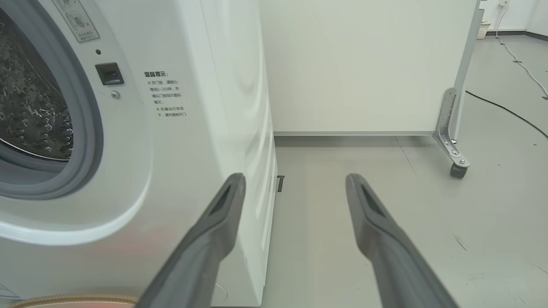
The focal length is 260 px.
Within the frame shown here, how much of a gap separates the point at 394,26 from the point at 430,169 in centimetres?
43.2

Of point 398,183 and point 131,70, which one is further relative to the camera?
point 398,183

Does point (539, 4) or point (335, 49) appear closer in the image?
point (335, 49)

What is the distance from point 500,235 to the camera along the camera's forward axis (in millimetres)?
543

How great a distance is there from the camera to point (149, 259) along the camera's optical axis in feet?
1.23

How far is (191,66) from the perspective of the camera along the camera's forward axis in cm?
23.3

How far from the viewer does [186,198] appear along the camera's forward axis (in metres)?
0.31

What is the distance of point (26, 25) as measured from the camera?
0.778 feet

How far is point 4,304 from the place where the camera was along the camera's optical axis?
0.51 m

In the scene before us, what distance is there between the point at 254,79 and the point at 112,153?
0.920 ft

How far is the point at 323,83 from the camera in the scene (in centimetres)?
79.5

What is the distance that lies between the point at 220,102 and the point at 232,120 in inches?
1.82

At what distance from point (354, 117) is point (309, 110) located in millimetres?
151

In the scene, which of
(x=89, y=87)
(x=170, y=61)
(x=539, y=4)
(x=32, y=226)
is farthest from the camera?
(x=539, y=4)

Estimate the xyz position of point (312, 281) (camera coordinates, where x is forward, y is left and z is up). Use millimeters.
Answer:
(504, -78, -264)

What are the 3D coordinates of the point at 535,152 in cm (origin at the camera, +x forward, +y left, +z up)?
(80.0, -87.9, 0.9)

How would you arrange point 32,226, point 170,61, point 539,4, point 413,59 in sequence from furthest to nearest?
point 539,4 → point 413,59 → point 32,226 → point 170,61

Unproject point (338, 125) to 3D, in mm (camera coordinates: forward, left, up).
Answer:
(860, -213, 96)

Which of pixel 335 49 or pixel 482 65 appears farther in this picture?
pixel 482 65

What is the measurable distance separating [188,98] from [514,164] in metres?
0.98

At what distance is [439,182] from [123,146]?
0.79m

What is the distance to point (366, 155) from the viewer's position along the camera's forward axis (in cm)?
87.7

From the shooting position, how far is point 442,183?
0.72 metres
